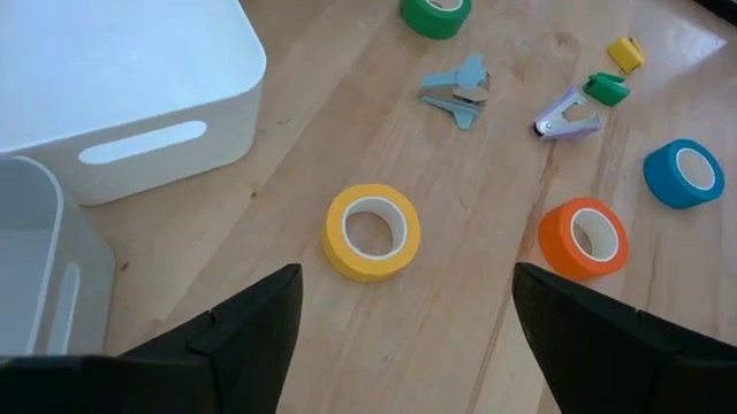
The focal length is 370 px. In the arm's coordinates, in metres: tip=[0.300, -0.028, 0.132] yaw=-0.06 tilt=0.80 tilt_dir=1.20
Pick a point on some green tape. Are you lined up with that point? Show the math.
Green tape: at (435, 22)
Where the gripper would land if it went straight down: (323, 325)
Offset right in the picture ≈ 0.083 m
Offset up in the picture ≈ 0.258 m
Picture right, in the arm's axes = (cos(yaw), sin(yaw)) = (cos(-0.06), sin(-0.06)) = (0.998, -0.060)
Picture up, in the arm's axes = (-sin(yaw), cos(yaw)) = (0.060, 0.998)
Move = offset right * picture right + offset up * picture up = 0.083 * (0.998, -0.060) + 0.258 * (0.060, 0.998) = (0.098, 0.253) m
Goal = tip + move = (0.300, -0.028) + (0.098, 0.253) = (0.398, 0.225) m
Distance to move = sqrt(0.098^2 + 0.253^2) = 0.271 m
Lined up (within 0.02 m)? 0.271 >= 0.02, so no
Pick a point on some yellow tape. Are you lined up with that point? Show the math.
Yellow tape: at (374, 199)
Where the gripper would land if it went straight down: (323, 325)
Offset right in the picture ≈ 0.025 m
Offset up in the picture ≈ 0.078 m
Picture right, in the arm's axes = (cos(yaw), sin(yaw)) = (cos(-0.06), sin(-0.06)) = (0.998, -0.060)
Picture up, in the arm's axes = (-sin(yaw), cos(yaw)) = (0.060, 0.998)
Move = offset right * picture right + offset up * picture up = 0.025 * (0.998, -0.060) + 0.078 * (0.060, 0.998) = (0.030, 0.076) m
Goal = tip + move = (0.300, -0.028) + (0.030, 0.076) = (0.330, 0.048) m
Distance to move = sqrt(0.030^2 + 0.076^2) = 0.082 m
Lined up (within 0.02 m)? 0.082 >= 0.02, so no
